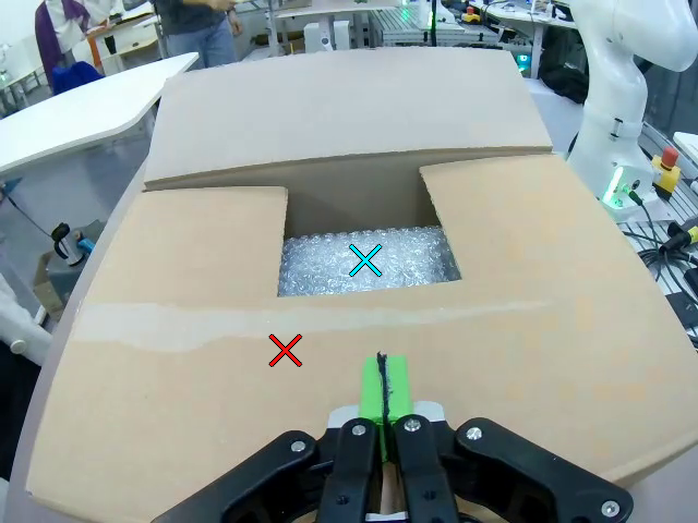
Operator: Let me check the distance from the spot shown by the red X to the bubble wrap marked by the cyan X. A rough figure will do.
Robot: roughly 102mm
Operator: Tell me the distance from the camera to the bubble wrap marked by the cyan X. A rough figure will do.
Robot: roughly 252mm
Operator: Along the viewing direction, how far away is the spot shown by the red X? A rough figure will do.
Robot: roughly 166mm
